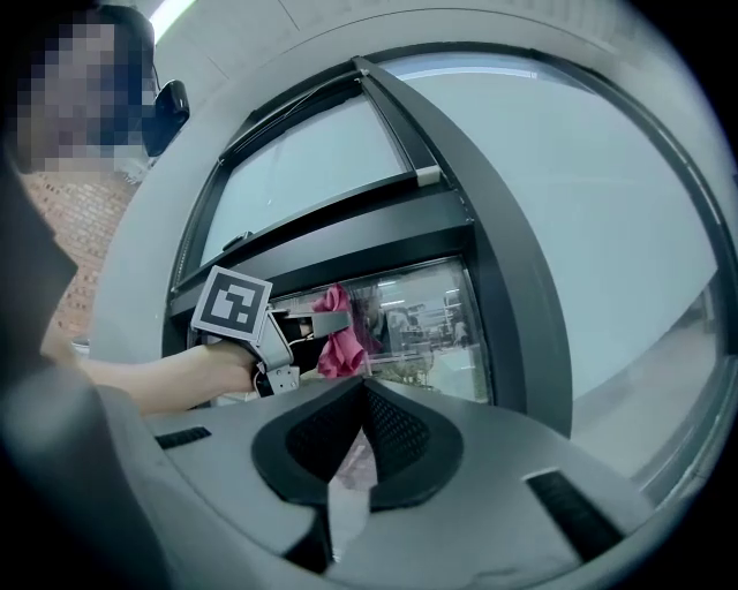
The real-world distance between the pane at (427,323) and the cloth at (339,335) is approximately 15.5 centimetres.
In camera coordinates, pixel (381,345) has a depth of 31.4 centimetres.
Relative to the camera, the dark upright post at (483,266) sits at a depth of 19.6 centimetres.
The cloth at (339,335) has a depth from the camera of 24.5 centimetres.
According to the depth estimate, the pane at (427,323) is 29.5 centimetres from the camera.
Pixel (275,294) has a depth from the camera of 34.3 centimetres.
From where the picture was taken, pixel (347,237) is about 24.1 centimetres away.
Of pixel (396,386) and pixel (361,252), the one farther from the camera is pixel (361,252).
